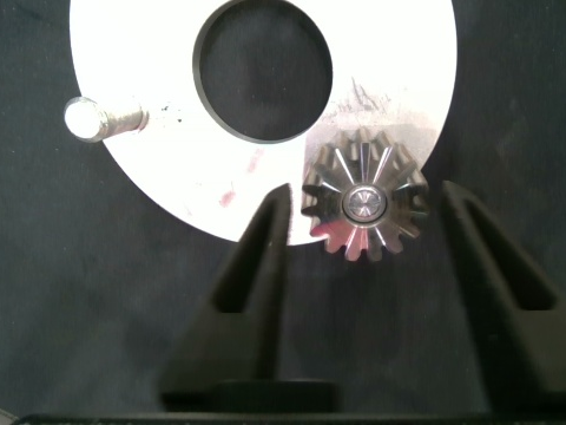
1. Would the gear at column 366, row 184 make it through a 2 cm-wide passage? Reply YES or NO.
NO
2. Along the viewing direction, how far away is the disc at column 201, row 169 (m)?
0.153
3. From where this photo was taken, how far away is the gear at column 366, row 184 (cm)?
11.8
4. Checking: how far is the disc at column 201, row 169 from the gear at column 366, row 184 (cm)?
7.3
